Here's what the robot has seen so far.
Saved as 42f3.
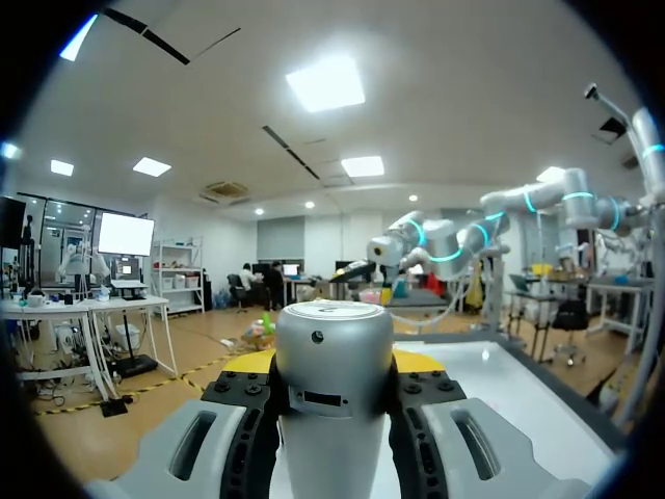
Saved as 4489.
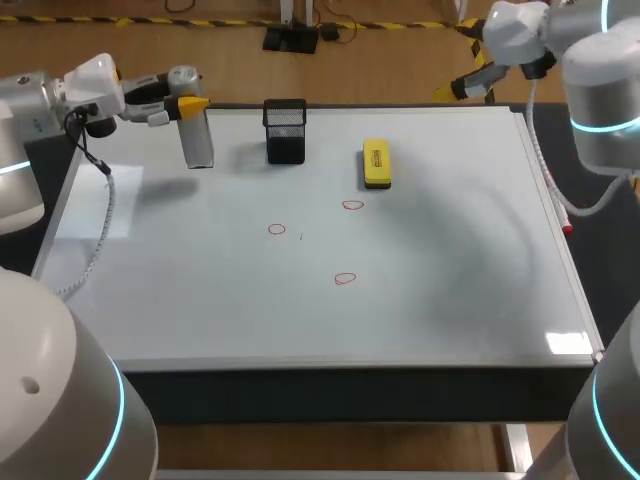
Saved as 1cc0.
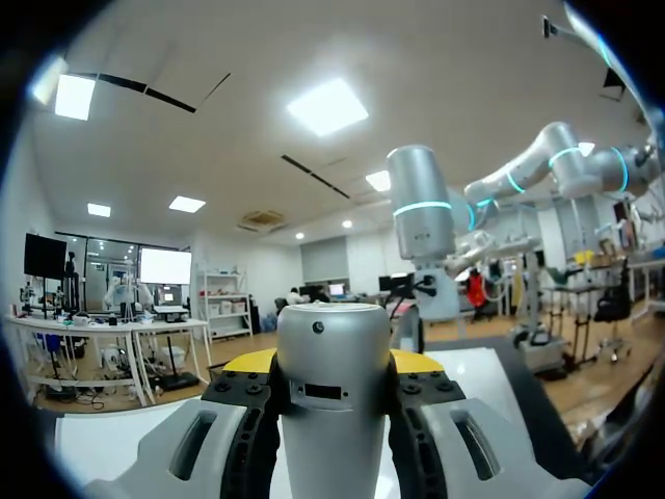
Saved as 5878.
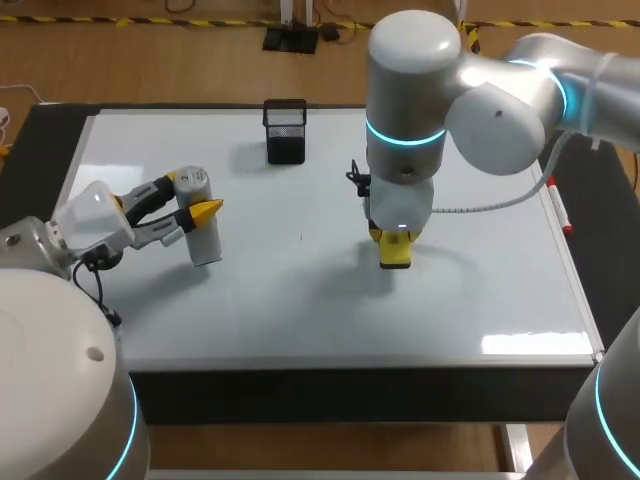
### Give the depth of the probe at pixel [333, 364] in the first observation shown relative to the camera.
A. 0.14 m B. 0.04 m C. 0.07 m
C

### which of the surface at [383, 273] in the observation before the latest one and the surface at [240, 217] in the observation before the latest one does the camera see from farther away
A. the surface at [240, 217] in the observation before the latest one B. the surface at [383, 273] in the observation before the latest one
B

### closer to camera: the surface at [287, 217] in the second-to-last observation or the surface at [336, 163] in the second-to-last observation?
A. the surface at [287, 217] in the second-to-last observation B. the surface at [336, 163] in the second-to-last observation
B

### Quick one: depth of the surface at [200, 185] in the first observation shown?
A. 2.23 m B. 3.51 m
B

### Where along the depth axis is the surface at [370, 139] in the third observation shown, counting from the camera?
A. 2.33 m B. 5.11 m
A

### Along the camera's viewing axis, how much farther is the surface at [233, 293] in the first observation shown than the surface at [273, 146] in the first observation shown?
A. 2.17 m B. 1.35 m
A

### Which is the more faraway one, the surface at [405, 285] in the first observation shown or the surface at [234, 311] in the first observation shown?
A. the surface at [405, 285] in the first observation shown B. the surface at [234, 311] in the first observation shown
B

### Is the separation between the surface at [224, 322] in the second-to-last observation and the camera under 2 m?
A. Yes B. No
B

